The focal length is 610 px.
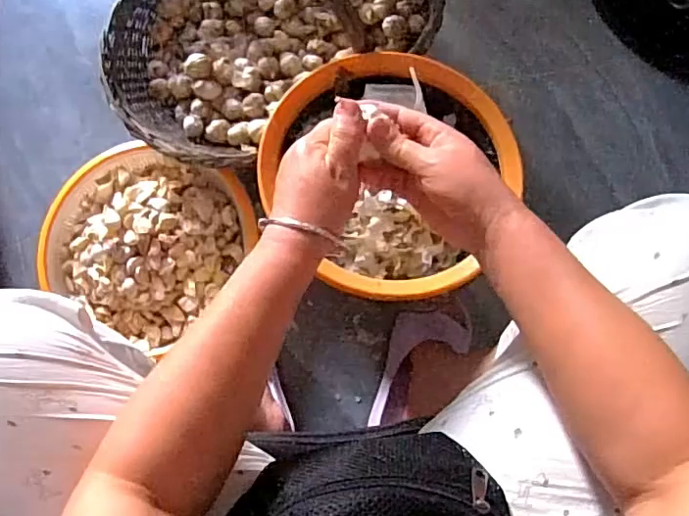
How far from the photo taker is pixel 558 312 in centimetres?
36.7

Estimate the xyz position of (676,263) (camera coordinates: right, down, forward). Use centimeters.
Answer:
(24.0, -0.9, 39.1)

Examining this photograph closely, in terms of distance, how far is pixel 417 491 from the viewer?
360 millimetres

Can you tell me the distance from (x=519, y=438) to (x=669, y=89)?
2.677 ft

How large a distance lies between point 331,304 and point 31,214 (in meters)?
0.509

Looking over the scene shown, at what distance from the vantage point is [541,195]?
0.910 metres

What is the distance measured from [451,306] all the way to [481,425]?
41.8cm

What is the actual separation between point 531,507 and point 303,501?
179 millimetres

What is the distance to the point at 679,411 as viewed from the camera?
330mm

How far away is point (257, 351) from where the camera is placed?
0.401m

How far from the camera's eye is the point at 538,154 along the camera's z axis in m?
0.926

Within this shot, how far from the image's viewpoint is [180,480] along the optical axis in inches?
14.01

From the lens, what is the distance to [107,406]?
1.306 ft

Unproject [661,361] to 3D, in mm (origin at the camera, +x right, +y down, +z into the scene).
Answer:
(205, 55, 346)

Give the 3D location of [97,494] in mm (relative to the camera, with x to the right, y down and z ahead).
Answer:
(-147, 137, 316)

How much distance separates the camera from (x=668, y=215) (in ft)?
1.360

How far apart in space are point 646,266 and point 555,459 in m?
0.158
